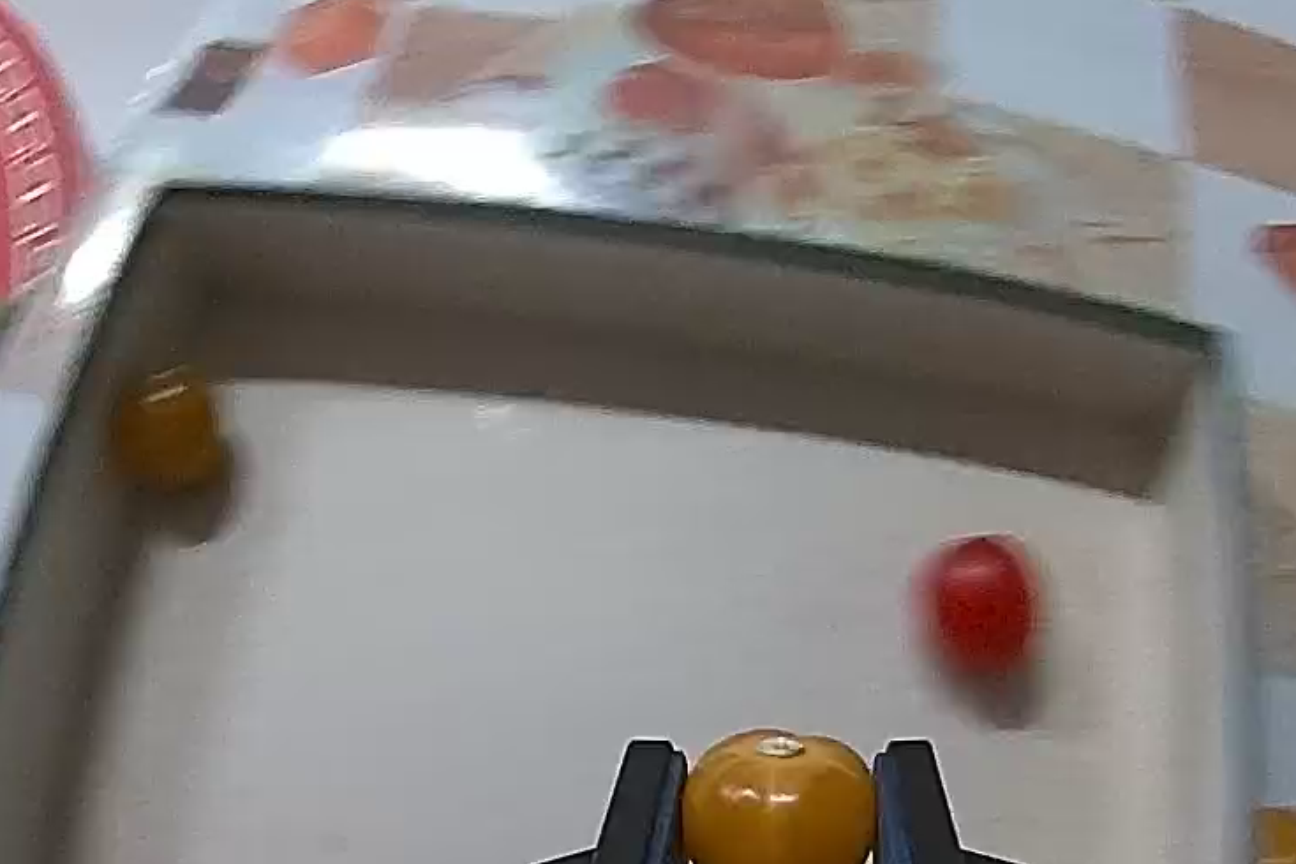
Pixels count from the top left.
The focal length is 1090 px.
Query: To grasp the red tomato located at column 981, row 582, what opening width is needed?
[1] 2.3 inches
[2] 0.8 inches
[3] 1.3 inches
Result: [2]
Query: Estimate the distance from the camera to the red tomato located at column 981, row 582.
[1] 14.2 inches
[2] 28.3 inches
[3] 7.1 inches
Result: [3]
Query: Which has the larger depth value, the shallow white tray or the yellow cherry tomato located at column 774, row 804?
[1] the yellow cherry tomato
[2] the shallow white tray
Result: [2]
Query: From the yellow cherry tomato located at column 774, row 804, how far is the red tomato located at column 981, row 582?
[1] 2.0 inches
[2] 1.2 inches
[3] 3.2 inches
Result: [3]
